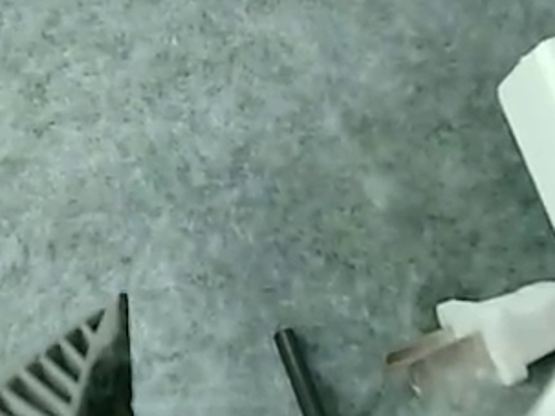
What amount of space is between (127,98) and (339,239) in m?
0.056

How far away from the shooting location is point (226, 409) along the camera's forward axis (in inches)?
6.59

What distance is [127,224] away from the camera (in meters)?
0.175

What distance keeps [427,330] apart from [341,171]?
0.119 feet

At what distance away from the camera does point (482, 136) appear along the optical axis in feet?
0.566

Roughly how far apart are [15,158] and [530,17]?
11.4 cm

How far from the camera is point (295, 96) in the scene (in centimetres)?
17.7

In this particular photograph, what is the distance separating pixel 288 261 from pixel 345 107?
0.114ft

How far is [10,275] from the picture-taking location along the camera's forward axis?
175 millimetres

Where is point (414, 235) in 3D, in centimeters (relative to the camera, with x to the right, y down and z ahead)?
(2.8, 0.6, 17.0)

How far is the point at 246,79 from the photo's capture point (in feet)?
0.584

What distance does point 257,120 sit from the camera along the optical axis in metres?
0.176

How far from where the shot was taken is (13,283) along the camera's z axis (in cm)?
17.4

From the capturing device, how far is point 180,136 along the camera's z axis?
0.580ft

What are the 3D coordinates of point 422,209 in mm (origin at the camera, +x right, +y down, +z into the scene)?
(29, 0, 171)

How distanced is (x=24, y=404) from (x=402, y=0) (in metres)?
0.119

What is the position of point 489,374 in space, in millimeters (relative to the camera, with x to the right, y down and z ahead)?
(40, 31, 160)

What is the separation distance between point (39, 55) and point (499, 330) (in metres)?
0.113
